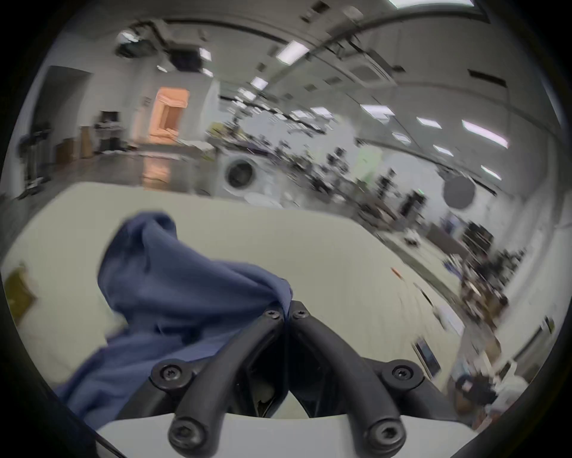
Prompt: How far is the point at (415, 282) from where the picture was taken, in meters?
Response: 0.712 metres

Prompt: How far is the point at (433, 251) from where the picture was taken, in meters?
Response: 2.056 metres

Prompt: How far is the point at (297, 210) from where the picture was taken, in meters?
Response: 1.059 metres

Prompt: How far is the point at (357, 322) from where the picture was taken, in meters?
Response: 0.398 metres

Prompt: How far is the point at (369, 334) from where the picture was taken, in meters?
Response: 0.369 metres

